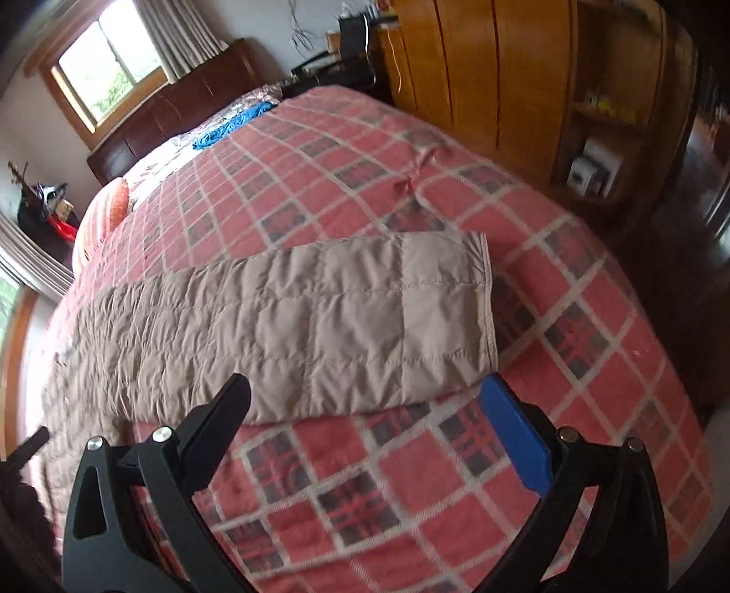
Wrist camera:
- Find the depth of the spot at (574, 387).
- 13.2cm
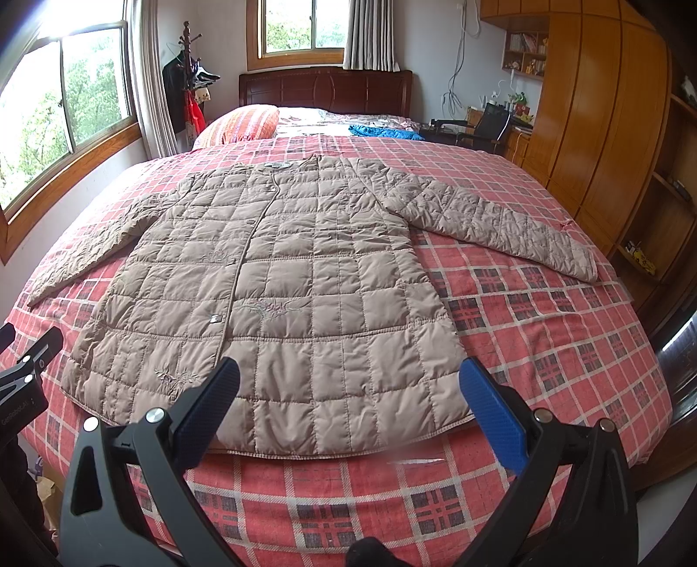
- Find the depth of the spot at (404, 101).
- 228.5cm
